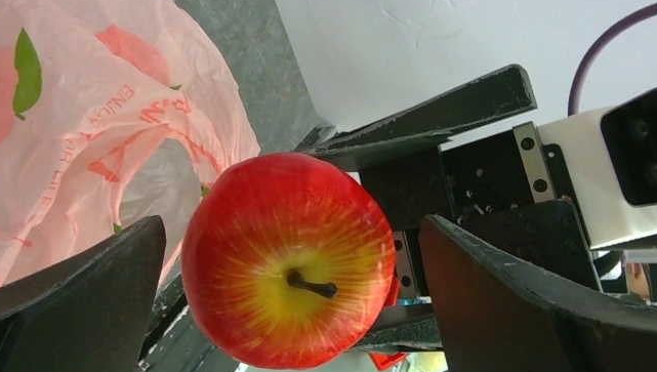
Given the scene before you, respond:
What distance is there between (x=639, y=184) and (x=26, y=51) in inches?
12.12

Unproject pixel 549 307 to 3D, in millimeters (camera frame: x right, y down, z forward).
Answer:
(36, 20, 77)

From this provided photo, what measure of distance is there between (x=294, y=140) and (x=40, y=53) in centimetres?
48.8

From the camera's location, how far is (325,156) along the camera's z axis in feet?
0.65

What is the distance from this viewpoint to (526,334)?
84 mm

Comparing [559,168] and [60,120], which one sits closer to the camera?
[559,168]

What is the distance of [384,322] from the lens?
0.19 metres

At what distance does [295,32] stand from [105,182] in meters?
0.55

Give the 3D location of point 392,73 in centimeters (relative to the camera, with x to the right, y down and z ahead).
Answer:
(10.3, -18.6, 73.3)

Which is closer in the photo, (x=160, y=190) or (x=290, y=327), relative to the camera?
(x=290, y=327)

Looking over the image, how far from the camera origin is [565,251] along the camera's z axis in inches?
7.64

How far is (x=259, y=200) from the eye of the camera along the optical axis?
14.2cm

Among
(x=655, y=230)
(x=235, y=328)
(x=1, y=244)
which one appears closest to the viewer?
(x=235, y=328)

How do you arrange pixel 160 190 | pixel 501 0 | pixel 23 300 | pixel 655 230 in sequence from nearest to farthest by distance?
pixel 23 300 < pixel 655 230 < pixel 160 190 < pixel 501 0

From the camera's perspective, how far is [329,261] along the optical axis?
0.15m

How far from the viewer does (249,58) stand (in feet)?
2.03

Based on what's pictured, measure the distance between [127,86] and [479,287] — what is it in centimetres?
23.6

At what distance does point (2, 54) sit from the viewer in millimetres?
232

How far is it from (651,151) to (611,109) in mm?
24

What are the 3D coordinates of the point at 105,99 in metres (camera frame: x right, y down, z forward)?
(-0.131, -0.050, 0.248)

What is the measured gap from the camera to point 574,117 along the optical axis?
20.6cm

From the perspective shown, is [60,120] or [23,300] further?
[60,120]

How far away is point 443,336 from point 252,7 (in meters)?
0.61
